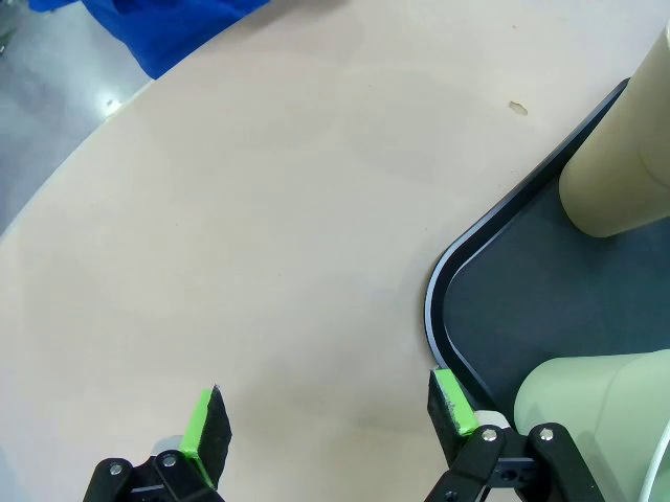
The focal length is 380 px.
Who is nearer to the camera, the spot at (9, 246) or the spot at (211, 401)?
The spot at (211, 401)
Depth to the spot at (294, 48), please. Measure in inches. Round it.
11 in
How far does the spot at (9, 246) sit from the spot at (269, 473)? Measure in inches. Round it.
13 in
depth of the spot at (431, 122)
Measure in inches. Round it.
10 in
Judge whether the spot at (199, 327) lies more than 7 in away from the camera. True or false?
True
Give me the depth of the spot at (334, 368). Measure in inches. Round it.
9 in
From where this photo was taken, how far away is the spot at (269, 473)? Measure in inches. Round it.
9 in
